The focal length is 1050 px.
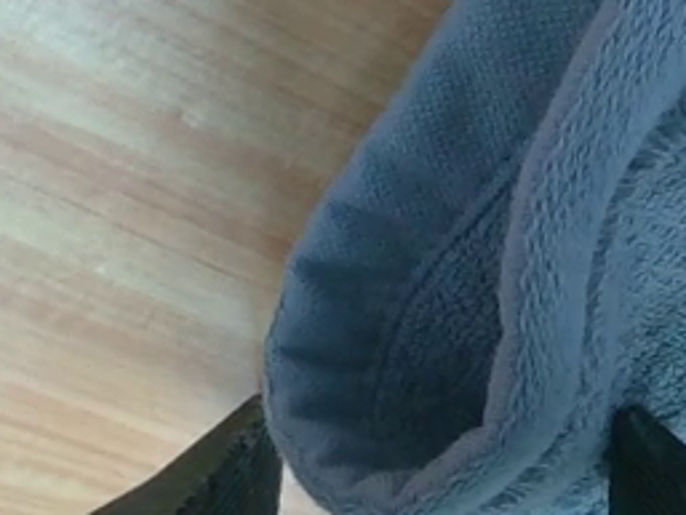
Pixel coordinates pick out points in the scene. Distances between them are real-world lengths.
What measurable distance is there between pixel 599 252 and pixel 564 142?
0.055ft

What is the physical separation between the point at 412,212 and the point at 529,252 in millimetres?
18

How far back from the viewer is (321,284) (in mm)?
125

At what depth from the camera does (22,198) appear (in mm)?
131

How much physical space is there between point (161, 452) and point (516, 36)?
87mm

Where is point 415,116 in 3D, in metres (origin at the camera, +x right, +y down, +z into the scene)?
(0.008, -0.015, 0.113)

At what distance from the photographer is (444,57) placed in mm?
109

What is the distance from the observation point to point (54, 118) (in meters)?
0.123

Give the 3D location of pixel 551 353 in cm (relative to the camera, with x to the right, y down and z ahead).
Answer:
(2.3, 1.1, 11.2)

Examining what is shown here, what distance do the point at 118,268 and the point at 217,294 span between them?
0.042ft

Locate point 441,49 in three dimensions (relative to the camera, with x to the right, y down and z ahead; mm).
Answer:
(10, -22, 109)

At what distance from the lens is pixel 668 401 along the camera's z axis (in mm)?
133

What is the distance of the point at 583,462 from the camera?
0.134 m

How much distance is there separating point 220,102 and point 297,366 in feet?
0.108

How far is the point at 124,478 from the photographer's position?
164mm

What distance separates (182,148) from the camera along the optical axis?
124mm

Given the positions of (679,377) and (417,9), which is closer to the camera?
(417,9)

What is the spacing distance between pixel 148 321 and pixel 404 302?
0.122ft

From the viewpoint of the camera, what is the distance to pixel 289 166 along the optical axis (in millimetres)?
124
